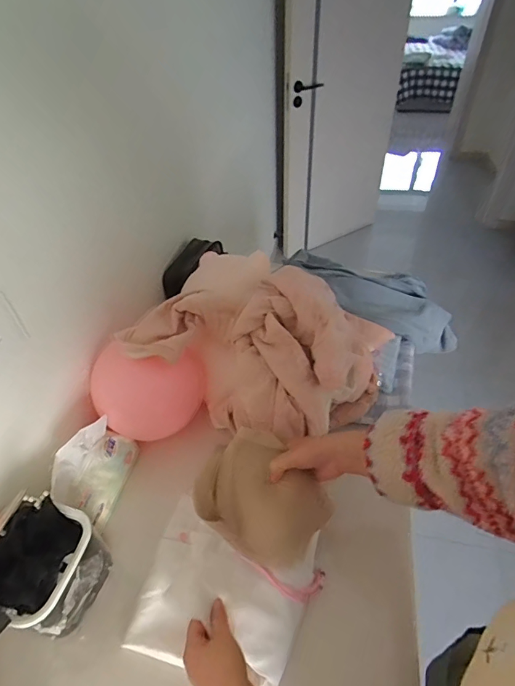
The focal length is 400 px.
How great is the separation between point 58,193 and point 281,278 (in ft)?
3.413

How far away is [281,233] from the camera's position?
2.639 meters

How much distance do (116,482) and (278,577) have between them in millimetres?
310

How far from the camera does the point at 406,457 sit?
0.493 m

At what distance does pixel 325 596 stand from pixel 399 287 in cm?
68.0

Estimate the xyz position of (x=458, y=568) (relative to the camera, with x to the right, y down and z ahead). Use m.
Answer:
(0.297, 0.332, 0.597)

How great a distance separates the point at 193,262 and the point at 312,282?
1.560ft

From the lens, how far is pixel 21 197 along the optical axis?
125.3cm

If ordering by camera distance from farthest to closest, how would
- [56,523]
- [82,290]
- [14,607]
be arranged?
[82,290] → [56,523] → [14,607]

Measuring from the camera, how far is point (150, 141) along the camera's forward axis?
161.2 centimetres

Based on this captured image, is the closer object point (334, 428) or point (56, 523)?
point (56, 523)

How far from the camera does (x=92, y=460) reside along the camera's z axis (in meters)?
0.693

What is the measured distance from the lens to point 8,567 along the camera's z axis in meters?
0.496

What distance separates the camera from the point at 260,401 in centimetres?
65.9

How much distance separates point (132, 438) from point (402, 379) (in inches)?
21.57

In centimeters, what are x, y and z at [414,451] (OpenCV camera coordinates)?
(19.1, 13.1, 49.2)

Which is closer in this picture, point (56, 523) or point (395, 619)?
point (56, 523)

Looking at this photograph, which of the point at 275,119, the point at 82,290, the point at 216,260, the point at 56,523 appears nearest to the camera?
the point at 56,523

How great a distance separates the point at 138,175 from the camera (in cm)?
163.2

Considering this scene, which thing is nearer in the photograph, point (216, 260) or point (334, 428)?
point (334, 428)

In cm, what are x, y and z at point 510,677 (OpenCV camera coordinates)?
(16.1, 21.2, 25.7)

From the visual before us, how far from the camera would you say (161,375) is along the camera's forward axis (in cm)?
71.8

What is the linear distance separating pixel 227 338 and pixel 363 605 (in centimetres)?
57.0
